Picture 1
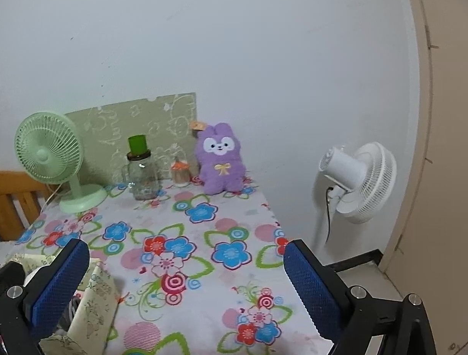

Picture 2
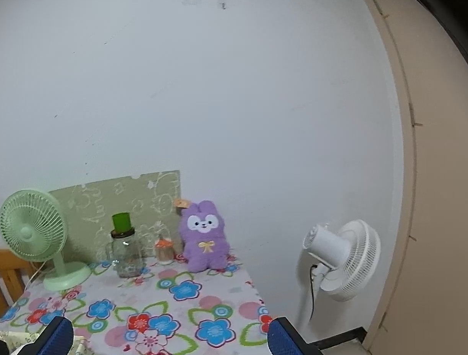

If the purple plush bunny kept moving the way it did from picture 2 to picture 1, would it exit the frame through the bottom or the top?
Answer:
the top
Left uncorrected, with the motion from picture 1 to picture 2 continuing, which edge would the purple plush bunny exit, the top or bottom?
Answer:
bottom
